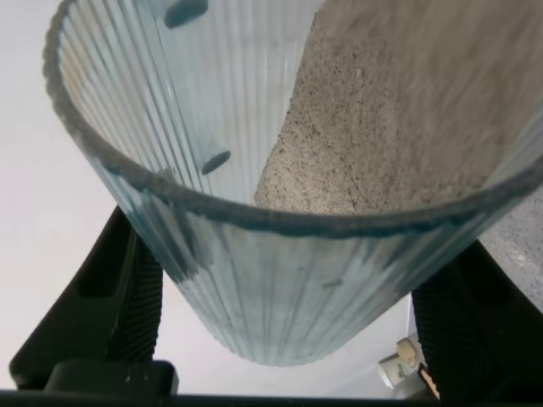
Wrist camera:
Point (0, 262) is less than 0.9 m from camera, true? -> Yes
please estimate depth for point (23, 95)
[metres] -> About 0.327 m
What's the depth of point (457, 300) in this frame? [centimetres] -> About 8.3 cm
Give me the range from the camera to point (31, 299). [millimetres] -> About 455 mm
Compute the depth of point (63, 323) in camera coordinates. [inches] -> About 2.7 in
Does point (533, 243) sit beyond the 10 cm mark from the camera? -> Yes
